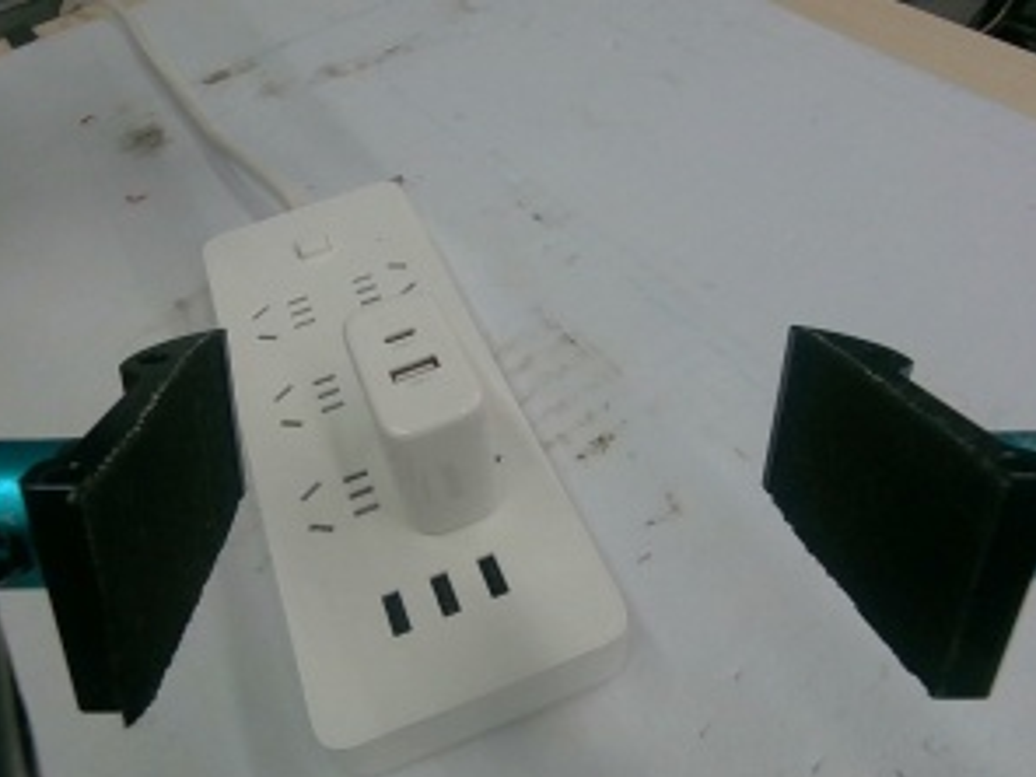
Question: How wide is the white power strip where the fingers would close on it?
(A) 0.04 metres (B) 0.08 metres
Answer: (B) 0.08 metres

